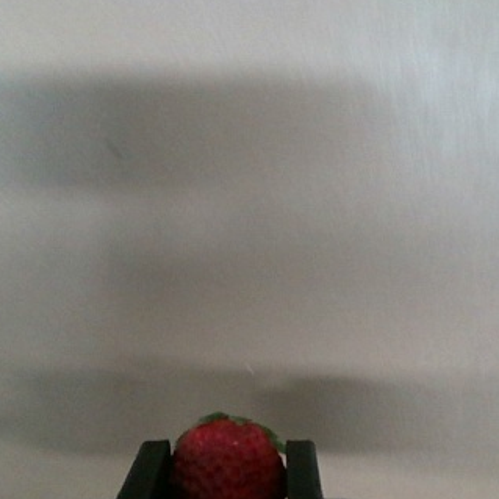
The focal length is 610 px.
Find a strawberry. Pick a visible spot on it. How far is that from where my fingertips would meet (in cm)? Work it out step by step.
Where the fingertips would meet: pixel (228, 476), depth ≈ 16.4 cm
Strawberry: pixel (227, 473), depth ≈ 14.2 cm
Forward = object depth - fingertip depth = 14.2 - 16.4 = -2.2 cm
Right of the fingertips ≈ 0.1 cm
Down from the fingertips ≈ -0.9 cm
Total distance = √(forward² + right² + down²) = √((-2.2)² + 0.1² + (-0.9)²) = 2.4 cm
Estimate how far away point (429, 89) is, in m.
0.167
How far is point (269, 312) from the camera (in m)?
0.184
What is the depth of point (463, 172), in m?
0.171
